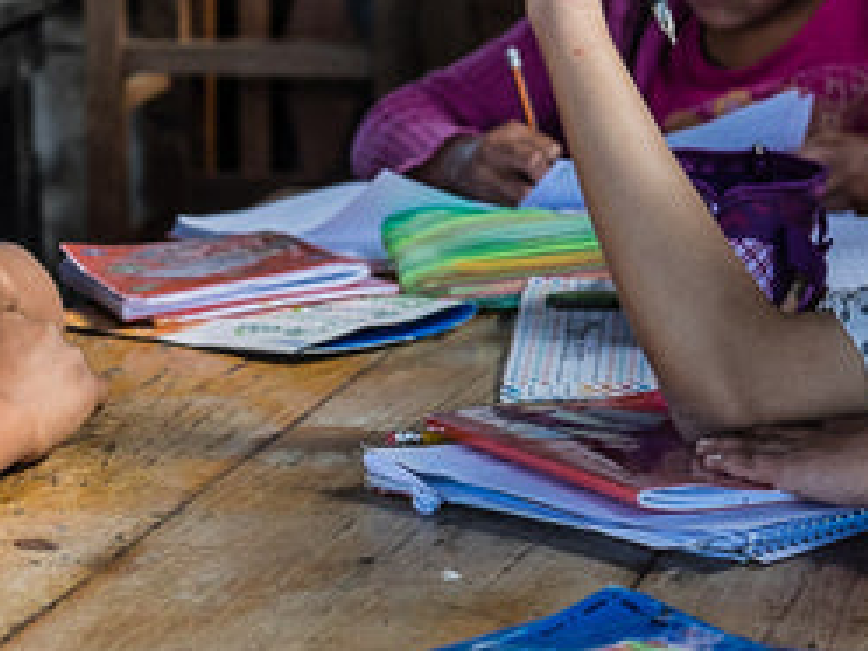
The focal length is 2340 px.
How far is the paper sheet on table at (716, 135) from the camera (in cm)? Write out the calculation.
Edges: (522, 202), (813, 114)
Real span ≈ 29.2 cm
Apparent span = sqrt((813 - 522)^2 + (202 - 114)^2) = 304 px
Depth = focal length * real span / apparent span = 2340 * 29.2 / 304 = 224.8 cm
